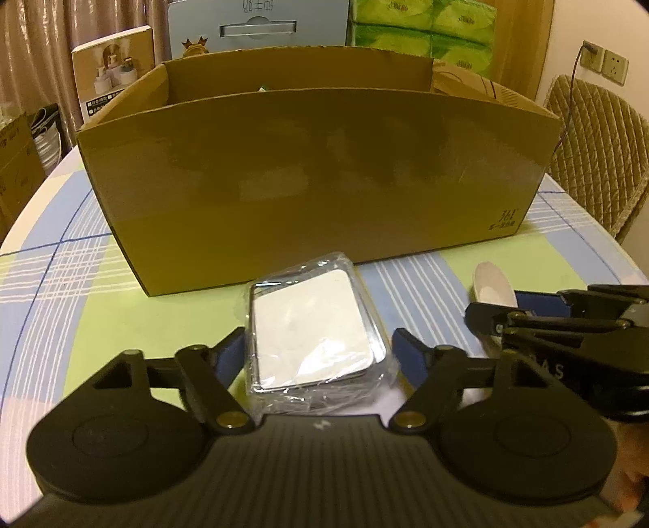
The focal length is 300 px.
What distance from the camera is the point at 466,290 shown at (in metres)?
0.215

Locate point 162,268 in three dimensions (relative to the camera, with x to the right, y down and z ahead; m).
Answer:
(-0.105, 0.006, 0.178)

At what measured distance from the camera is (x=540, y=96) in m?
0.709

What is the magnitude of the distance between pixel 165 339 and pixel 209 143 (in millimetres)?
124

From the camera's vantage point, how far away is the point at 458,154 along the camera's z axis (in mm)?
173

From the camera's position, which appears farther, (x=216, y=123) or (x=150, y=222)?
(x=150, y=222)

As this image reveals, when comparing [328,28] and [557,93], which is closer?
[328,28]

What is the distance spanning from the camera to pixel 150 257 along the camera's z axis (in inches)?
6.66

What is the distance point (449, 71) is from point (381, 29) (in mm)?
164

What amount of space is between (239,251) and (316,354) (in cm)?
8.7

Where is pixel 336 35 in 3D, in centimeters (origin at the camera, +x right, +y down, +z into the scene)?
(2.1, -34.6, 37.4)

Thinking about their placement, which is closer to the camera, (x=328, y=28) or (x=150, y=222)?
(x=150, y=222)

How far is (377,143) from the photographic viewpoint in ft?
0.505

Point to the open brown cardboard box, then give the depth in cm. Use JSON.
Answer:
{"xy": [316, 171], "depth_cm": 15.7}

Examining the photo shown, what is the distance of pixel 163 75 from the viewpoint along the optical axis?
0.234m

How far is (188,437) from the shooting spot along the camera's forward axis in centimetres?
5.1

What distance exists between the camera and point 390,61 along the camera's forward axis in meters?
0.305

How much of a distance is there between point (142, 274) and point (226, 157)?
103 millimetres

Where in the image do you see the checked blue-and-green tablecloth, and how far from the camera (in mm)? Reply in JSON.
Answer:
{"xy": [81, 309], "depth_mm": 178}
